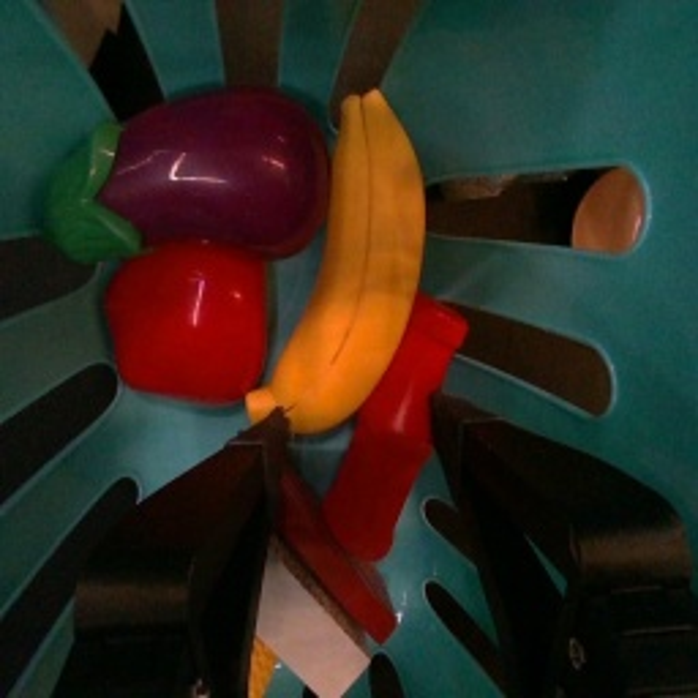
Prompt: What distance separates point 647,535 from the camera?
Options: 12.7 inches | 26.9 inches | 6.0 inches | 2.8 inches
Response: 2.8 inches

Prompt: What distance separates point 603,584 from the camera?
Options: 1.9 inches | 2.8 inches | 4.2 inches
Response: 2.8 inches

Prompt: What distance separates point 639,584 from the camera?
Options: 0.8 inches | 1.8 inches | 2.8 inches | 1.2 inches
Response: 2.8 inches

